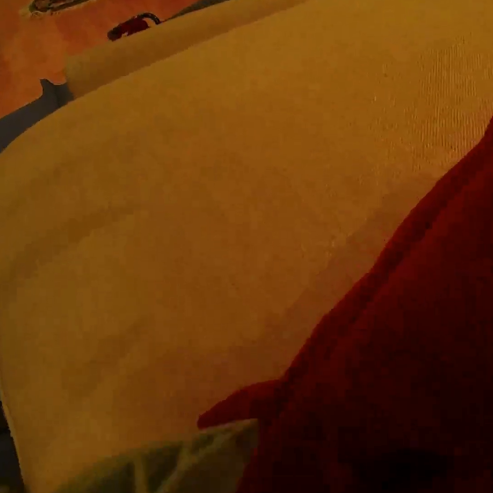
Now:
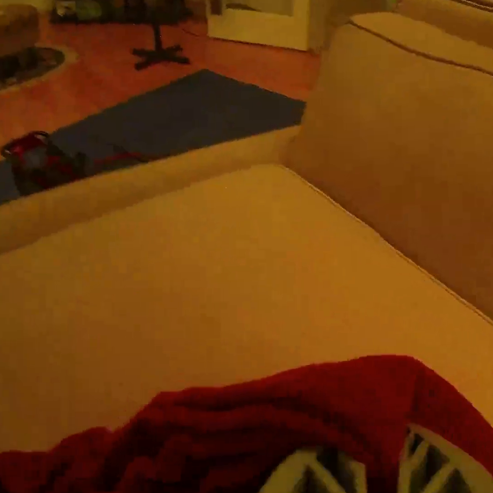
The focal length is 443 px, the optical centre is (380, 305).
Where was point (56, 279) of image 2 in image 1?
[227, 63]
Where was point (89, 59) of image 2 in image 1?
out of view
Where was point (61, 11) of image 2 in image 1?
out of view
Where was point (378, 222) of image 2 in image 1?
out of view
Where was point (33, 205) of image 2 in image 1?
[175, 20]
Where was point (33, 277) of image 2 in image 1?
[197, 64]
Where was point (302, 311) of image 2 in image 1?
out of view
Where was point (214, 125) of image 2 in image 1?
out of view
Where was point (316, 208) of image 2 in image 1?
out of view
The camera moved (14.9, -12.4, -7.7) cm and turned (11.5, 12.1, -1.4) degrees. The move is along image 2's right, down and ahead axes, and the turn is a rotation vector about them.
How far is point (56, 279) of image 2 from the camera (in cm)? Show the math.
Same point in image 1: (227, 63)
Lens distortion: too large to triangulate
Depth by eye ~ 47.6 cm
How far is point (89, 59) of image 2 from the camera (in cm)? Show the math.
Same point in image 1: out of view, so can't triangulate
Depth by eye ~ 267.6 cm
